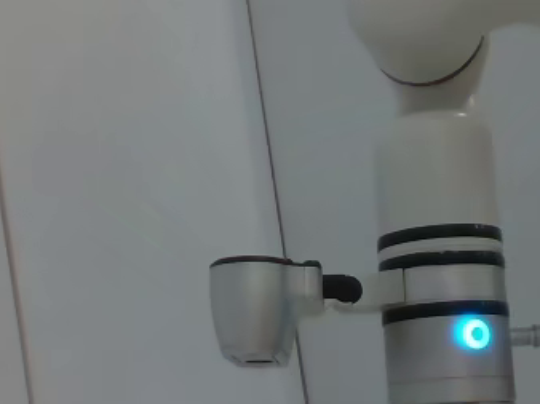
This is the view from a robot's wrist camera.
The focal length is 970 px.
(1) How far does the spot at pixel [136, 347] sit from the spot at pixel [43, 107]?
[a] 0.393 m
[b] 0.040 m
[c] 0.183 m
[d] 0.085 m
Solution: [c] 0.183 m
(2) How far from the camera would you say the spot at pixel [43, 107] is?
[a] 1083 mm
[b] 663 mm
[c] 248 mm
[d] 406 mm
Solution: [b] 663 mm
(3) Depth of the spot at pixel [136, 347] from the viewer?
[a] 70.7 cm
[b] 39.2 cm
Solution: [a] 70.7 cm
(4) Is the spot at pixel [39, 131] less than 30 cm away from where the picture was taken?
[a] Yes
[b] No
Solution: [b] No
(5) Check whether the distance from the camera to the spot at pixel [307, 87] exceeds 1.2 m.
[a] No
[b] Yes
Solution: [a] No
